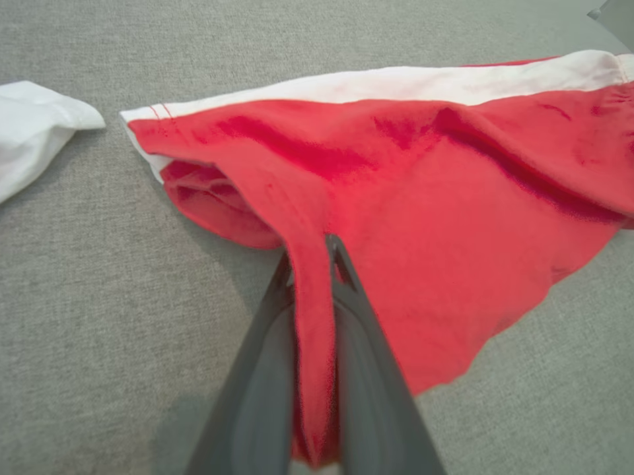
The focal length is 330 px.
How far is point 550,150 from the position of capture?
203mm

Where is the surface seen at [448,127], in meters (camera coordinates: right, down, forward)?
(0.075, -0.062, 0.183)

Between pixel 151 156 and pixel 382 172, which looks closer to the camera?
pixel 151 156

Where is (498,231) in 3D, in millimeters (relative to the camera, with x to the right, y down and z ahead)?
(94, -3, 169)

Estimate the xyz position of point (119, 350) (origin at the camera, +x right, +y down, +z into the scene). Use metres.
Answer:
(-0.069, 0.040, 0.111)

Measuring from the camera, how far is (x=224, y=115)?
142mm

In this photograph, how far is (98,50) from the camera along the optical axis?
152mm

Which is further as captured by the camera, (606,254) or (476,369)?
(606,254)

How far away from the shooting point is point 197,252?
13.0 centimetres

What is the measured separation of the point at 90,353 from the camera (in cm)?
10.8

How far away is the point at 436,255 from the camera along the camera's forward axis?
15.3 cm

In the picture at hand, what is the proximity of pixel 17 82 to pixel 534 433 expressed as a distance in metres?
0.27

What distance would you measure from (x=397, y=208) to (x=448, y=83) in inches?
4.07

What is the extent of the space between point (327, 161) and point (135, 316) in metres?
0.10

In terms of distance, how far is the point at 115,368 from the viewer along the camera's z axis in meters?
0.11

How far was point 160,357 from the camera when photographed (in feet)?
0.37

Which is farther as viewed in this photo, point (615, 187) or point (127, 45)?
point (615, 187)

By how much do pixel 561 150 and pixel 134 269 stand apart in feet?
0.82

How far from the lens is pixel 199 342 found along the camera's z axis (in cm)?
11.9

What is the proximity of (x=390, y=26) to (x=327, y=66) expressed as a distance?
0.08 m

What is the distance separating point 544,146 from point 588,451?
16.9cm
